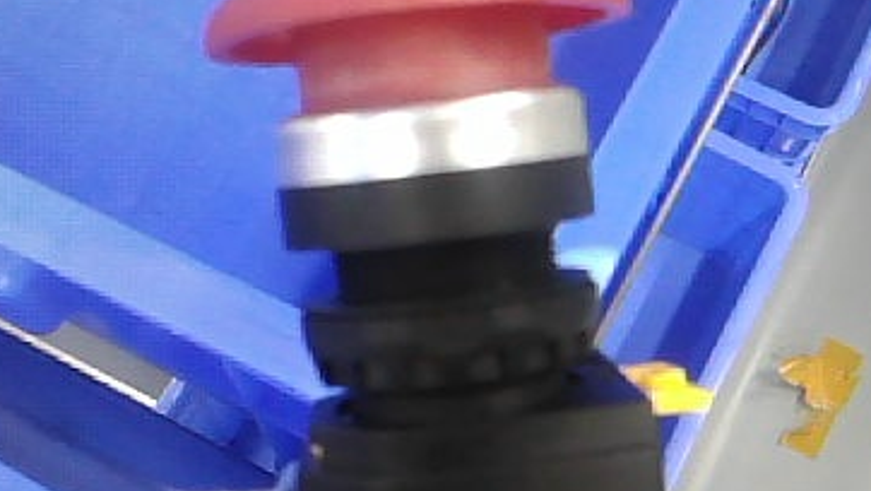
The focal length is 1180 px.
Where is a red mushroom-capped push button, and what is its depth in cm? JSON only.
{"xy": [448, 22], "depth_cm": 9.7}
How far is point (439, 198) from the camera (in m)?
0.10
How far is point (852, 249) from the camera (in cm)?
134.7
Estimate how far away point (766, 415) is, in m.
1.28
